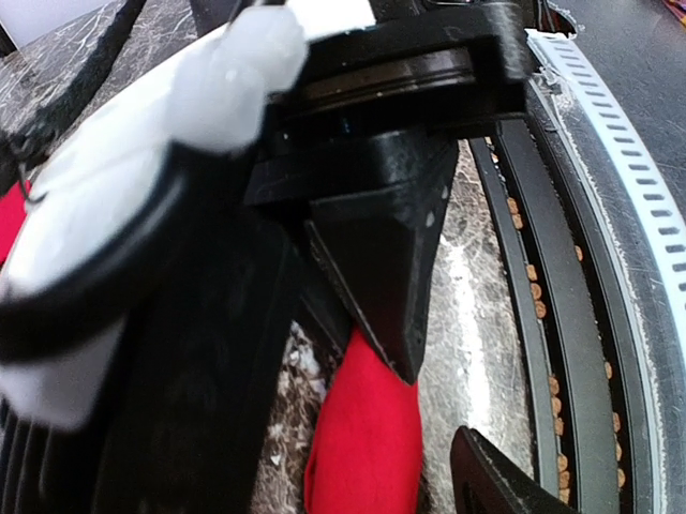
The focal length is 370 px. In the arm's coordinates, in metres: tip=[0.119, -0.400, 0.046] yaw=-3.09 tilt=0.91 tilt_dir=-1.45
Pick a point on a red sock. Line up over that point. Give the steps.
Red sock: pixel (366, 457)
Spot straight below the gripper: (344, 449)
Gap right in the picture ≈ 0.006 m
Gap up in the picture ≈ -0.002 m
Picture right, in the arm's axes = (cos(yaw), sin(yaw)) = (cos(-3.09), sin(-3.09)) = (-0.999, -0.052)
Picture up, in the arm's axes = (-sin(yaw), cos(yaw)) = (0.052, -0.999)
Move = gap right × picture right + gap up × picture up = 0.006 × (-0.999, -0.052) + (-0.002) × (0.052, -0.999) = (-0.006, 0.002) m
Target = tip + move = (0.119, -0.400) + (-0.006, 0.002) = (0.113, -0.398) m
Distance to move = √((-0.006)² + 0.002²) = 0.006 m
Already lined up (within 0.02 m)? 0.006 < 0.02, so yes
